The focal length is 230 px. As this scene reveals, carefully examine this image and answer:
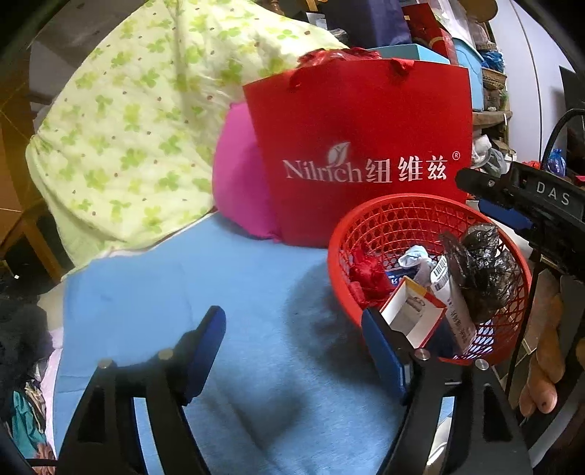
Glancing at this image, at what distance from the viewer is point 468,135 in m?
0.210

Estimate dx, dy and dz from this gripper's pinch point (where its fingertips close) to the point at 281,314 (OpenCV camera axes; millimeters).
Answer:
(-16, 64, 211)

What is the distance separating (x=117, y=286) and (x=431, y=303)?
744 millimetres

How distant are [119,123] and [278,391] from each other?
1132 millimetres

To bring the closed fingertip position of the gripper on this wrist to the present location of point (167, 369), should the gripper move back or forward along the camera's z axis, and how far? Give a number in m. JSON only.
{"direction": "back", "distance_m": 0.065}

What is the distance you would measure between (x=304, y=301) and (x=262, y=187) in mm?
252

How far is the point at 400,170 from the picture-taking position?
10.54 inches

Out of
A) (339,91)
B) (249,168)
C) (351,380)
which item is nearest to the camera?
(339,91)

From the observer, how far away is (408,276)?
0.933 ft

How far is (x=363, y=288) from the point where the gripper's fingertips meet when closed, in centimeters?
13.5

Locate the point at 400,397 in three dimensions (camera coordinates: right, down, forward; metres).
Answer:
(0.039, 0.053, 0.062)

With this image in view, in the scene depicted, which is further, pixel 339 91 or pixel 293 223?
pixel 293 223

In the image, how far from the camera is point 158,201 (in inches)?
31.18

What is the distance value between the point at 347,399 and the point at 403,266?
18.9 cm

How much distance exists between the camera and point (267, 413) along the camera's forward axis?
21.7 cm

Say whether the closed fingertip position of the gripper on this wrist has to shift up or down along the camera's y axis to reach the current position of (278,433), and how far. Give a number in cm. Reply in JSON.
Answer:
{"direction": "down", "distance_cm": 17.5}

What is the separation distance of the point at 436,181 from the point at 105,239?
1.141 meters

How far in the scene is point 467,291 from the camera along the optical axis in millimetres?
179

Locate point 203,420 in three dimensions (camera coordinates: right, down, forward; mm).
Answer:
(-116, 223, 216)

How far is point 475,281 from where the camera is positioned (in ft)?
0.566

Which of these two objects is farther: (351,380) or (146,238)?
(146,238)

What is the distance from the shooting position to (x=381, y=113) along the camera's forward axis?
220mm

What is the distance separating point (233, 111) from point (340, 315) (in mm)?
654

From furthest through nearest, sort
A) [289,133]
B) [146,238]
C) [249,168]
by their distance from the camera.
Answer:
[146,238]
[249,168]
[289,133]

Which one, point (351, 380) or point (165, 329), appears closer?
point (351, 380)

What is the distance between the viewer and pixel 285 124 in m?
0.286

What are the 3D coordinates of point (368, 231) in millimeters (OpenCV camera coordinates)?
(100, -25, 280)
